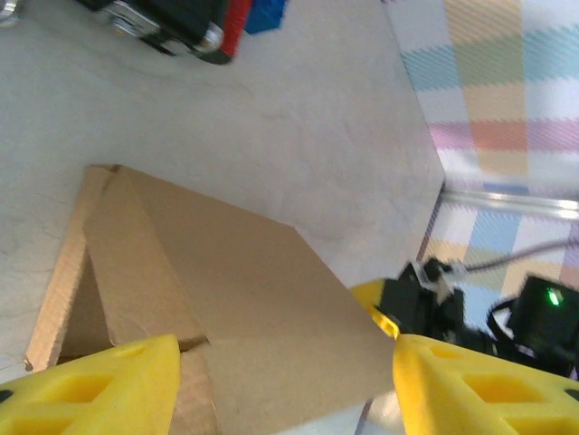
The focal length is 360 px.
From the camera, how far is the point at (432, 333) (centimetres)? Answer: 31.3 centimetres
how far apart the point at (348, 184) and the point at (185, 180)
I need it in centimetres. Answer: 27.2 centimetres
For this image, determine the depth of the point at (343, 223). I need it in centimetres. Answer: 52.2 centimetres
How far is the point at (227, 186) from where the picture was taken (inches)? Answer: 13.6 inches
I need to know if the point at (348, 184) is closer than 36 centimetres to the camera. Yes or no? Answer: no
